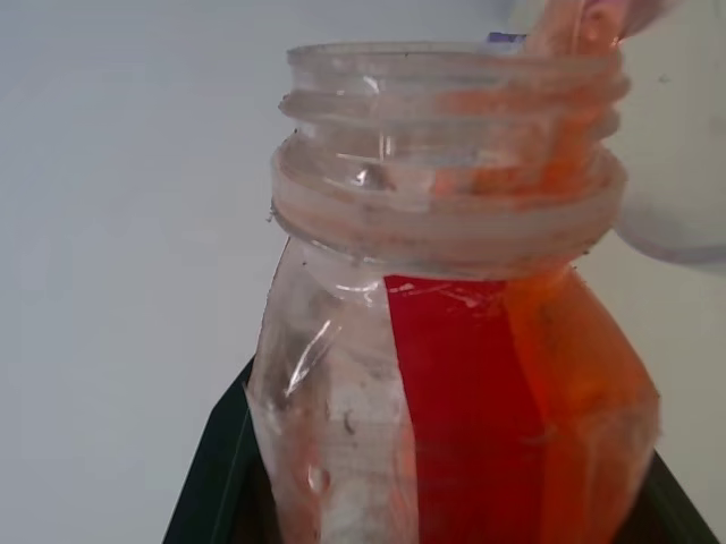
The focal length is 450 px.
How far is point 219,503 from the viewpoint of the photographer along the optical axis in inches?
2.32

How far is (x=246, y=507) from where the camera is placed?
0.061 metres

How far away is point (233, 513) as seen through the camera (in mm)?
58

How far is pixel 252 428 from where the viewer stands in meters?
0.064

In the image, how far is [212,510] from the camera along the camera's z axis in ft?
0.192

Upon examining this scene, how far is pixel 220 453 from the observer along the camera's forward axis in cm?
6.3

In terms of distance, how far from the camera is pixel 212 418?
70 mm

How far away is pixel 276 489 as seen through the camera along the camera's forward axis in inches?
2.51

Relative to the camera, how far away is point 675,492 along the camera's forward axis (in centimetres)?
6.7
